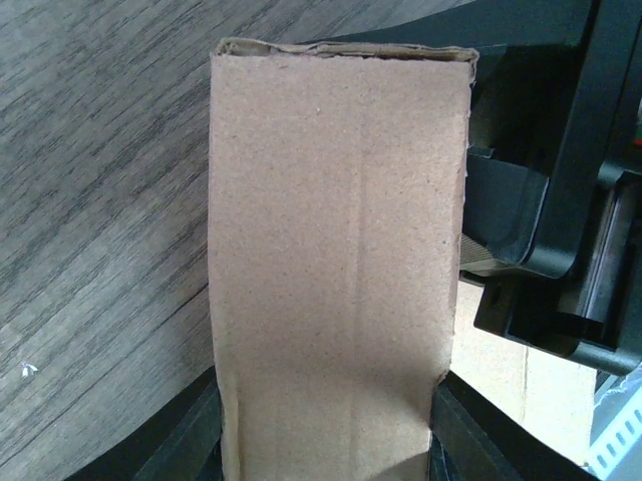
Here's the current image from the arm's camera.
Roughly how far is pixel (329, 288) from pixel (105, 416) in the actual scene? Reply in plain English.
Taking depth into account, pixel (329, 288) and pixel (105, 416) are 145 millimeters apart.
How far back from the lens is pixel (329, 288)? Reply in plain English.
The camera sees pixel (329, 288) at a depth of 75 millimeters.
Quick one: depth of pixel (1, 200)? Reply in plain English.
In camera coordinates, pixel (1, 200) has a depth of 140 millimeters.
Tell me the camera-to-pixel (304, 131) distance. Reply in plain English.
In this image, the depth of pixel (304, 131) is roughly 70 millimeters.
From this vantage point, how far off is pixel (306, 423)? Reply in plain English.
Relative to the camera, pixel (306, 423) sits at a depth of 79 millimeters.
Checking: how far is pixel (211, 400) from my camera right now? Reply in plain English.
The distance from the camera to pixel (211, 400) is 74 millimeters.
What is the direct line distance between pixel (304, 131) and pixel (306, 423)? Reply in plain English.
A straight line from pixel (304, 131) to pixel (306, 423) would be 57 millimeters long.
